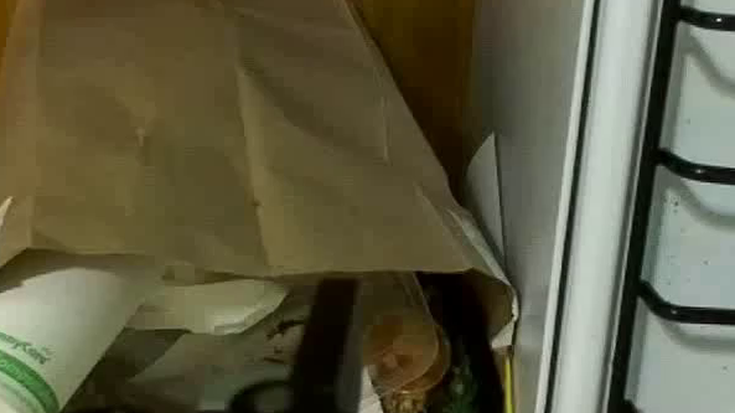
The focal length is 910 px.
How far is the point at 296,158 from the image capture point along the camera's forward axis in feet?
1.684

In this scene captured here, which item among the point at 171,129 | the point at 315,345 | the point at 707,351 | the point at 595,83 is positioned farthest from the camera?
the point at 171,129

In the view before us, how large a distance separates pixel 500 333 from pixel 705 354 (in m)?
0.116

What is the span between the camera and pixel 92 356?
44.7cm

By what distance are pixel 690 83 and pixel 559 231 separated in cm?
8.4

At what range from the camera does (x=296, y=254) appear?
467 mm

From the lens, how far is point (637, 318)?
1.340 feet

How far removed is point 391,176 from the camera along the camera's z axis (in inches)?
21.50

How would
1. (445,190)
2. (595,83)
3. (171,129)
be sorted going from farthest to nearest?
1. (445,190)
2. (171,129)
3. (595,83)

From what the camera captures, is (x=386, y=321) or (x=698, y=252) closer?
(x=698, y=252)

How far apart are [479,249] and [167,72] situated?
0.208 m

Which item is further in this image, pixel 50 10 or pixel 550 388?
pixel 50 10

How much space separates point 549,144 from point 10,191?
10.10 inches

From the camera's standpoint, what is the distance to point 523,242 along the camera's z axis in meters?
0.486

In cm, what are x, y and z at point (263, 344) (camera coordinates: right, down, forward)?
(-6.7, 9.0, 59.7)

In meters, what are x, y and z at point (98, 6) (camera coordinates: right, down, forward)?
(-0.174, -0.130, 0.608)

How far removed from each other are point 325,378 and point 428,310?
481mm

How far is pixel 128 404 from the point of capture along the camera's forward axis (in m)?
0.601

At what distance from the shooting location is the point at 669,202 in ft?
1.299

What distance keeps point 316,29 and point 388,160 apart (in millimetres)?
150

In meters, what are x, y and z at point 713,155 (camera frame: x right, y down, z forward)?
(0.152, -0.022, 0.390)

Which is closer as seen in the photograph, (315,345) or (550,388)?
(315,345)

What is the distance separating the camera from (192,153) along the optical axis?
0.488 metres
